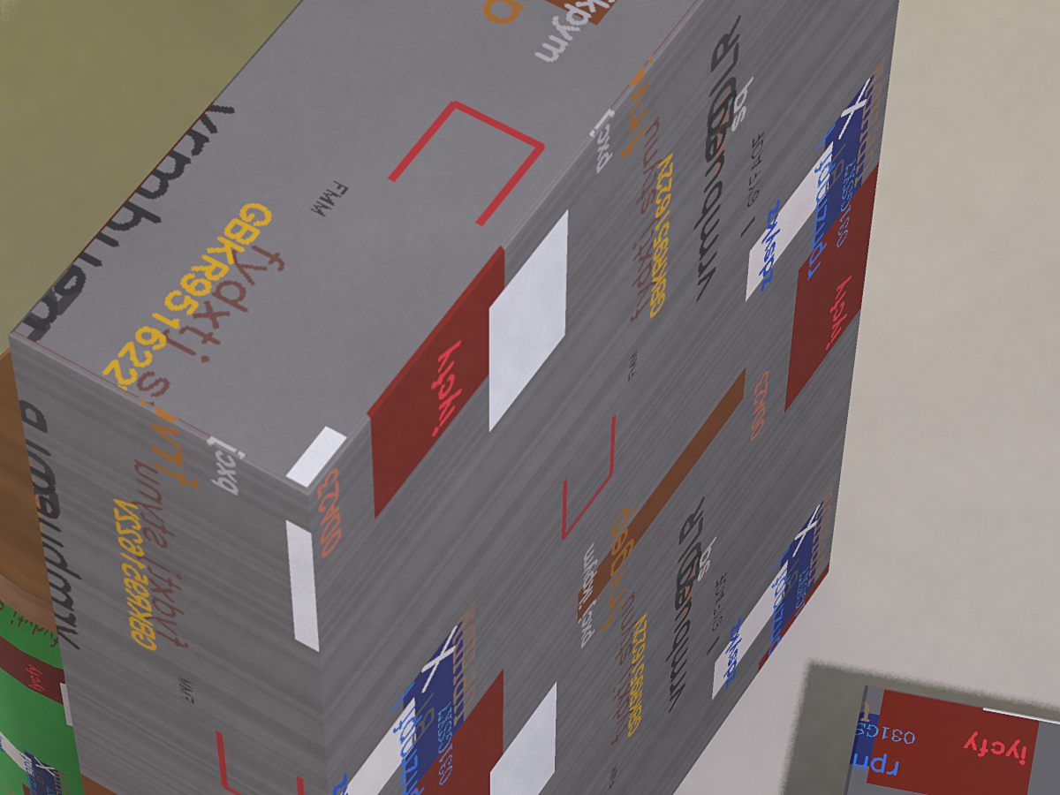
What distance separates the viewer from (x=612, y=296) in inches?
27.83

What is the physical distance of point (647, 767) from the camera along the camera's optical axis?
0.88 metres

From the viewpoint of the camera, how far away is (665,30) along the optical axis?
2.207ft

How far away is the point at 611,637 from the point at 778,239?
88mm

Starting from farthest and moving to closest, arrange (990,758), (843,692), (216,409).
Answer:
(843,692), (990,758), (216,409)

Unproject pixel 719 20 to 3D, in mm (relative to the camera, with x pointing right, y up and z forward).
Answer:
(32, 64, 690)

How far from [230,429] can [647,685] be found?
241mm

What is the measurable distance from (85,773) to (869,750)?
0.634 feet

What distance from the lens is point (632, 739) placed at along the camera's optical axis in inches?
33.77

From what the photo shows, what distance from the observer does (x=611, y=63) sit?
0.67 meters

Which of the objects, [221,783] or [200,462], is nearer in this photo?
[200,462]

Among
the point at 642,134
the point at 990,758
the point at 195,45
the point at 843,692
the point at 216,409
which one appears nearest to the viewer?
the point at 216,409

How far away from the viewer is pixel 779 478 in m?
0.87

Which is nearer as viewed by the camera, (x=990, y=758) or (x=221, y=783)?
(x=221, y=783)

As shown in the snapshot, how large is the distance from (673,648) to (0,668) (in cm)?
14.1

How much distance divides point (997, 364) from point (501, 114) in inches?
13.53

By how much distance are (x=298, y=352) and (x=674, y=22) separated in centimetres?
9.1

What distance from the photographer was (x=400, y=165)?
2.151 feet

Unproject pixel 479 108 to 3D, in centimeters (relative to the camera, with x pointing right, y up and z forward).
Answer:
(-0.8, 4.7, 66.3)

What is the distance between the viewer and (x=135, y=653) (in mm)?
696

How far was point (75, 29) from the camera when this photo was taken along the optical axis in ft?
3.42

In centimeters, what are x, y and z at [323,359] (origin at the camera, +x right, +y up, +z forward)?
(-3.2, 0.6, 63.3)

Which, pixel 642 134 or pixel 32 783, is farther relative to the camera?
pixel 32 783
